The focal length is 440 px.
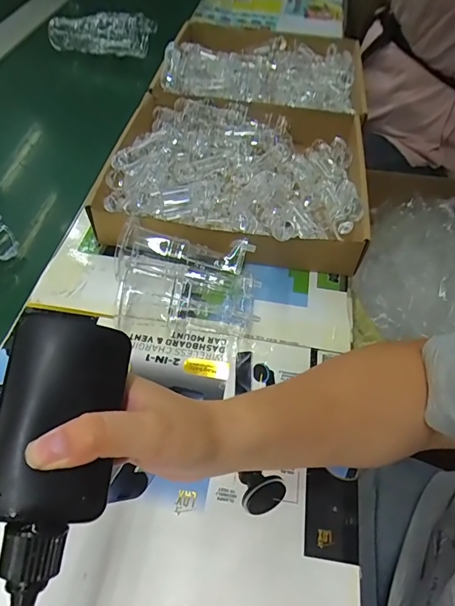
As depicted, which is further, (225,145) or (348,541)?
(225,145)

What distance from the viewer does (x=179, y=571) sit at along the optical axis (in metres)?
0.31

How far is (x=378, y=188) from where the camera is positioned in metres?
0.78

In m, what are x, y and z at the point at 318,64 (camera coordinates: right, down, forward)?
(0.161, -0.418, 0.768)

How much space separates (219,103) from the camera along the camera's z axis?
2.068 feet

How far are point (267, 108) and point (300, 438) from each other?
1.686ft

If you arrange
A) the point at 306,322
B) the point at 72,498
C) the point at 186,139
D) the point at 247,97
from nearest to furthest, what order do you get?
the point at 72,498, the point at 306,322, the point at 186,139, the point at 247,97

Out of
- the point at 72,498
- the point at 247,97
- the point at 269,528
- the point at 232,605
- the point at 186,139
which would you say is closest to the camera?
the point at 72,498

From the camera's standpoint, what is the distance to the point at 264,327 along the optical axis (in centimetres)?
44.2

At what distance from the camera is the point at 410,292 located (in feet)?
2.33

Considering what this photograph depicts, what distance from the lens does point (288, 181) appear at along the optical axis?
21.46 inches

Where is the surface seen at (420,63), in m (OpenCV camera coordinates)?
(0.360, -0.447, 0.815)

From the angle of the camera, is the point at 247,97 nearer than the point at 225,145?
No

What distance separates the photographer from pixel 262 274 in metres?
0.49

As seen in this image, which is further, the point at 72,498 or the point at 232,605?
the point at 232,605

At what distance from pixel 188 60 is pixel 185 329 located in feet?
1.64

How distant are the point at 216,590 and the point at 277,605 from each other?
0.04 m

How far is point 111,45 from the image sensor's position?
82.4 cm

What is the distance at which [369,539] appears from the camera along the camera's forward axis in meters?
0.46

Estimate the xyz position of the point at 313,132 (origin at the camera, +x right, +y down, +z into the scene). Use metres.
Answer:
(0.128, -0.253, 0.649)

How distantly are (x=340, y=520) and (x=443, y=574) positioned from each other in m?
0.10

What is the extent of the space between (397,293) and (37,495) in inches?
25.38

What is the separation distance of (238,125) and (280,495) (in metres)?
0.48
